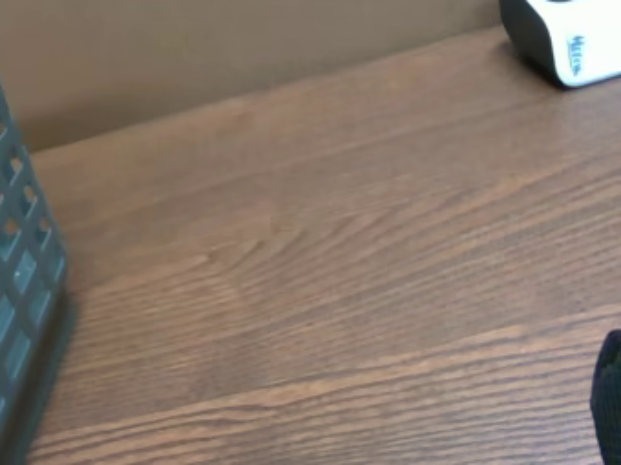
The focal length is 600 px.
(1) At what distance from the camera does the scanner at (581,8) appear?
[A] 94 cm
[B] 44 cm
Solution: B
(2) In which direction and by how much should the end effector translate sideways to align with the scanner at (581,8)?
[A] left 23 cm
[B] right 23 cm
Solution: B
